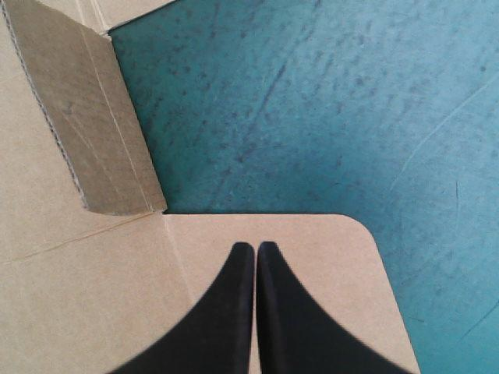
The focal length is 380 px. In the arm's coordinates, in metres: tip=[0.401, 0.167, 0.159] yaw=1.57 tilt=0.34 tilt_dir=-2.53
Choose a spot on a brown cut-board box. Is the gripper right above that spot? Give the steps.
Brown cut-board box: pixel (96, 284)
Spot straight below the gripper: (280, 220)
Error right in the picture ≈ -0.104 m
Error up in the picture ≈ -0.044 m
Picture right, in the arm's axes = (cos(yaw), sin(yaw)) = (cos(1.57), sin(1.57)) = (0.001, 1.000)
Picture up, in the arm's axes = (-sin(yaw), cos(yaw)) = (-1.000, 0.001)
Move = error right * picture right + error up * picture up = -0.104 * (0.001, 1.000) + (-0.044) * (-1.000, 0.001) = (0.044, -0.104) m
Goal = tip + move = (0.401, 0.167) + (0.044, -0.104) = (0.445, 0.063) m
Distance to move = sqrt(0.044^2 + (-0.104)^2) = 0.113 m
Lined up (within 0.02 m)? 0.113 >= 0.02, so no
